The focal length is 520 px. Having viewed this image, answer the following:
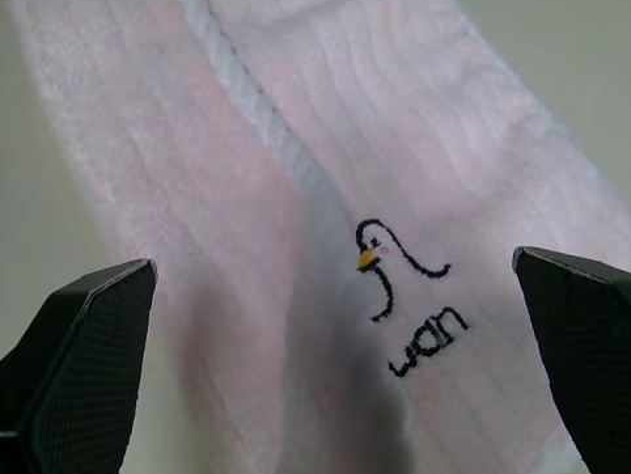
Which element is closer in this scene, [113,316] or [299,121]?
[113,316]

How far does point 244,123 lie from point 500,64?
0.114 m

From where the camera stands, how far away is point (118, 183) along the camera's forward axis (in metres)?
0.158

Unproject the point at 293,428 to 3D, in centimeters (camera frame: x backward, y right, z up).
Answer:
(-13.5, -0.6, -5.0)

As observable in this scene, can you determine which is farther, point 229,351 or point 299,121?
point 299,121

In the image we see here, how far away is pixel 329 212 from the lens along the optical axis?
170 millimetres

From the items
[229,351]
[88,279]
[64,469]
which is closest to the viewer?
[64,469]

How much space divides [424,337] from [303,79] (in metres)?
0.103

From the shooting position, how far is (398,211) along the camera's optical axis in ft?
0.580

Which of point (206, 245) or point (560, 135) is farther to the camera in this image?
point (560, 135)

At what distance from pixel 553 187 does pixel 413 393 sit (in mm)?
98

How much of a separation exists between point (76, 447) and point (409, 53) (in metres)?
0.194

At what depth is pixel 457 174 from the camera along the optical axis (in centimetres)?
18.8

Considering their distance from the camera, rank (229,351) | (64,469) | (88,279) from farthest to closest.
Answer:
(229,351) → (88,279) → (64,469)

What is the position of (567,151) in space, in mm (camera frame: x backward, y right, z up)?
(-206, 98, 33)

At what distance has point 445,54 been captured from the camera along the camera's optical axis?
0.717ft

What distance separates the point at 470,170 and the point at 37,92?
15.1 centimetres

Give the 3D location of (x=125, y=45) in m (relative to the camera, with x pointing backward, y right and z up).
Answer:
(-0.183, -0.069, 0.069)

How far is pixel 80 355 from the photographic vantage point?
0.216ft

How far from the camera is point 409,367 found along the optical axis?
0.151m

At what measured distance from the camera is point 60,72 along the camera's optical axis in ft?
0.563

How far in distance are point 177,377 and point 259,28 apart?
137 mm

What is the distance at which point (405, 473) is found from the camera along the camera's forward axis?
13.7 cm
